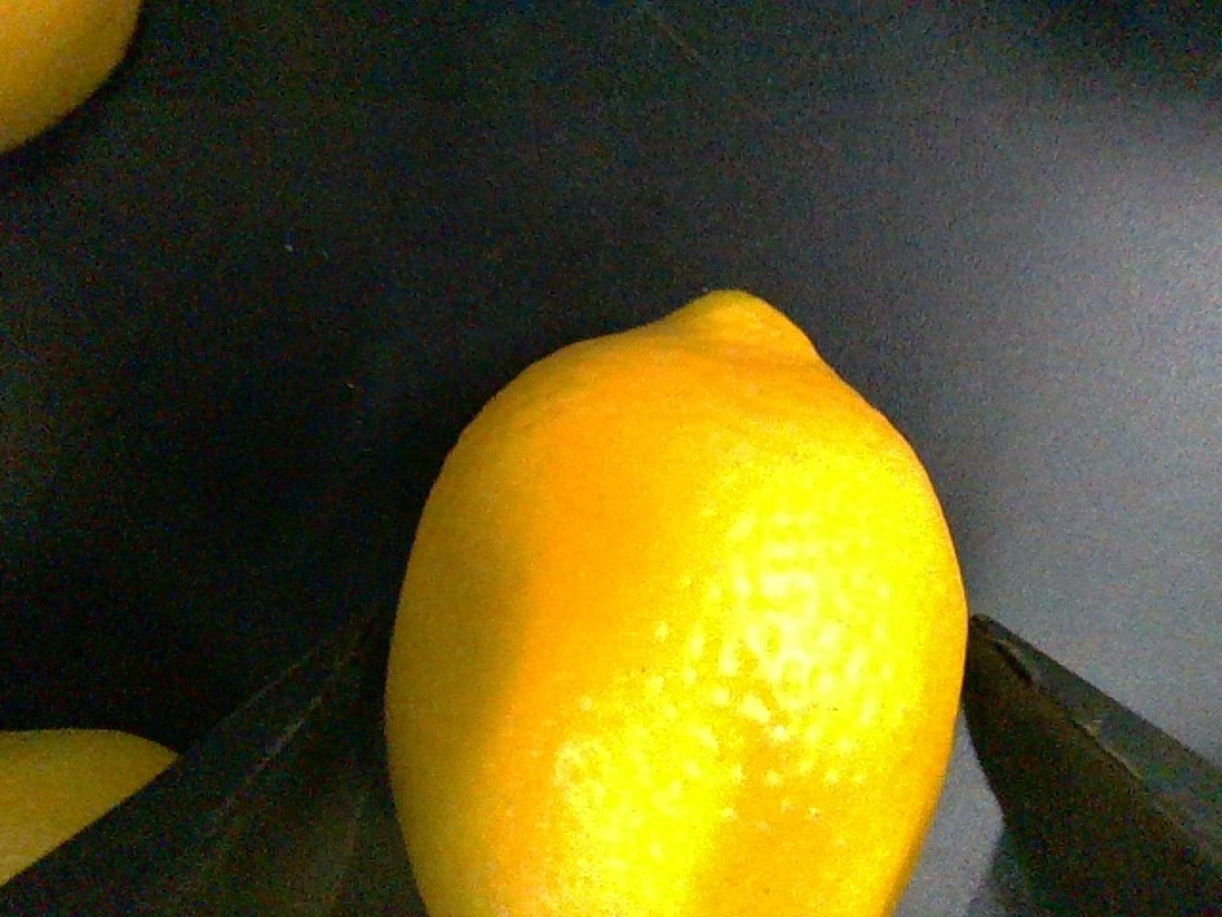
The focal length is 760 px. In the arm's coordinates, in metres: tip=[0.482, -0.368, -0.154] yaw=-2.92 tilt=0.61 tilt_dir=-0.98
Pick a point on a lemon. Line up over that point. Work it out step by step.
Lemon: at (686, 572)
Going straight down, the gripper lands at: (671, 638)
Gap right in the picture ≈ 0.007 m
Gap up in the picture ≈ 0.013 m
Picture right, in the arm's axes = (cos(yaw), sin(yaw)) = (cos(-2.92), sin(-2.92)) = (-0.976, -0.220)
Picture up, in the arm's axes = (-sin(yaw), cos(yaw)) = (0.220, -0.976)
Move = gap right · picture right + gap up · picture up = 0.007 · (-0.976, -0.220) + 0.013 · (0.220, -0.976) = (-0.004, -0.014) m
New position = tip + move = (0.482, -0.368) + (-0.004, -0.014) = (0.478, -0.382) m
Distance to move = √((-0.004)² + (-0.014)²) = 0.015 m
Lined up before moving (within 0.02 m)? 0.015 < 0.02, so yes
